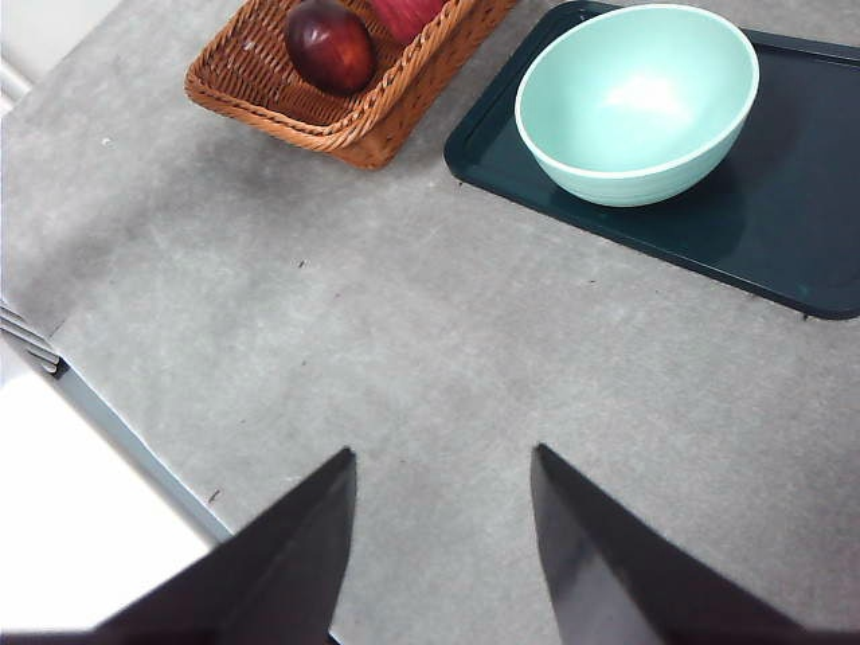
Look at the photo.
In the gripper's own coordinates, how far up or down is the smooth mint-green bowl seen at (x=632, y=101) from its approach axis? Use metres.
Up by 0.063 m.
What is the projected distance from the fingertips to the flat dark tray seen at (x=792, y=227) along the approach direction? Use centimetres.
About 20.1 cm.
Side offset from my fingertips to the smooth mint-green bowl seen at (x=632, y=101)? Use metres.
Right by 0.116 m.
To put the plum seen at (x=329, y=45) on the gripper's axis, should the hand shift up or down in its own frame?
Up.
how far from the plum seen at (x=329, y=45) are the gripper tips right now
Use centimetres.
About 38.5 cm.
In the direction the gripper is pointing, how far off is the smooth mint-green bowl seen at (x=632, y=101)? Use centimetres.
About 28.9 cm.
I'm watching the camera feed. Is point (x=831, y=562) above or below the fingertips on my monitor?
Below.
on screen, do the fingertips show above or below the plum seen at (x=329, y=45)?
Below.
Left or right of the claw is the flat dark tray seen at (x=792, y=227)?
Right.
